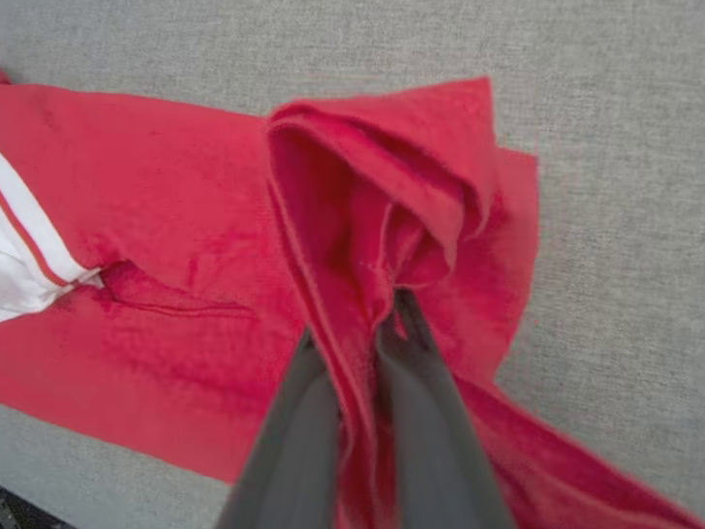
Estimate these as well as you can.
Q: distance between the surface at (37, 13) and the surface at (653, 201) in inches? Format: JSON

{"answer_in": 12.5}

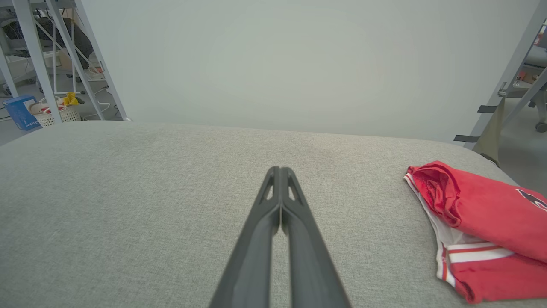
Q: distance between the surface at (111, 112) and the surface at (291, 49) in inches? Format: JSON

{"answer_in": 63.7}

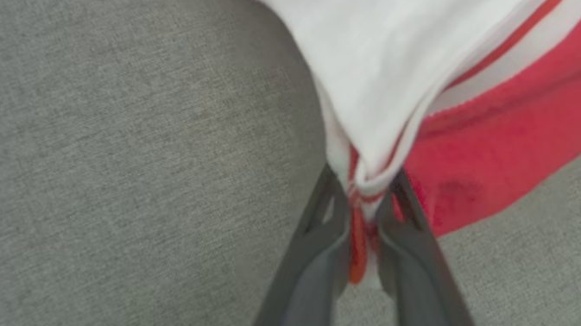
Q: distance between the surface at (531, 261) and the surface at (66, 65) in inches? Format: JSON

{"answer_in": 8.2}

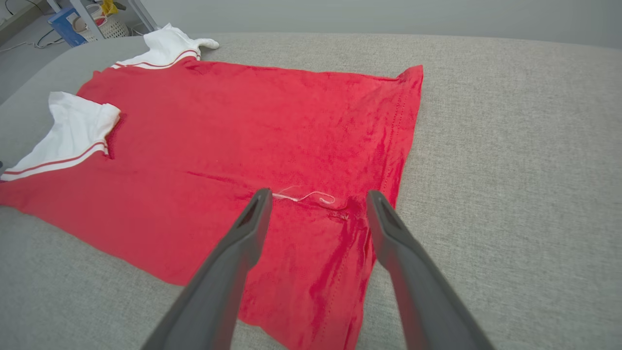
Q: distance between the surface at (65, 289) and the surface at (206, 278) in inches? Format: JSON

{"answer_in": 9.4}

